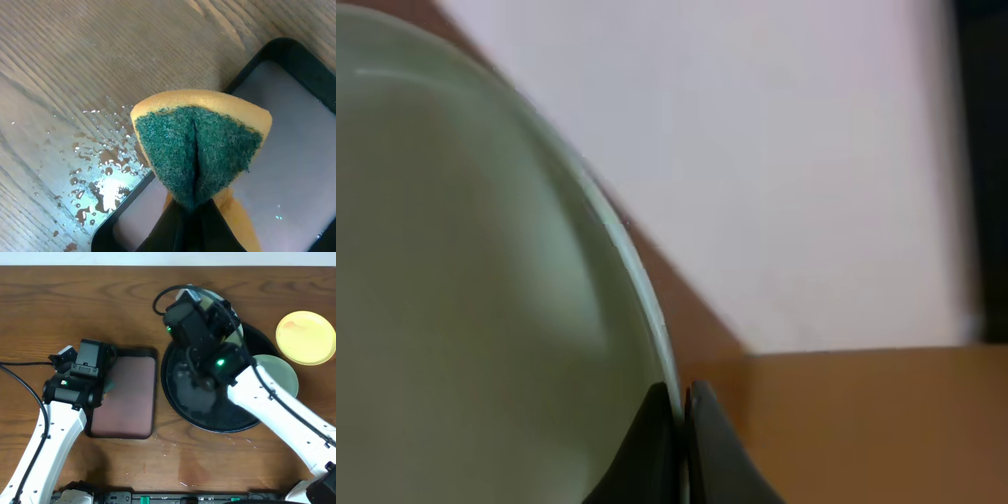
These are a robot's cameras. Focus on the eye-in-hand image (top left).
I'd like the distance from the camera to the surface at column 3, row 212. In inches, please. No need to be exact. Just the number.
10

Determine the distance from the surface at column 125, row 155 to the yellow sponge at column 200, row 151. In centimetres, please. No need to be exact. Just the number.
17

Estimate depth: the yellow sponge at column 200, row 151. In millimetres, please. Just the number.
82

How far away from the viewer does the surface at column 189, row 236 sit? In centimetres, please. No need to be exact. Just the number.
8

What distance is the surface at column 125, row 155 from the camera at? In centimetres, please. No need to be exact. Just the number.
24

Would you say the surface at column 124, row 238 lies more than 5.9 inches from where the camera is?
yes

